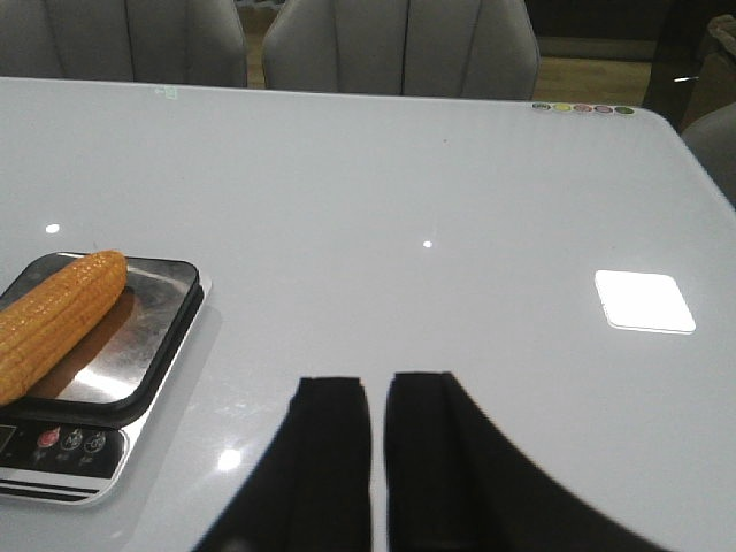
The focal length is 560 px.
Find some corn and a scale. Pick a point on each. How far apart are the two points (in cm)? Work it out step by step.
Corn: at (41, 327), depth ≈ 35.0 cm
Scale: at (70, 436), depth ≈ 34.3 cm
Offset in the image plane ≈ 6.8 cm
Depth offset = 35.0 − 34.3 = 0.7 cm
Total distance = √(offset in the image plane² + depth offset²) = √(6.8² + 0.7²) = 6.8 cm
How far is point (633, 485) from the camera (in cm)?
34.6
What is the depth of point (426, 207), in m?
0.584
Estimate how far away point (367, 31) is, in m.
1.041
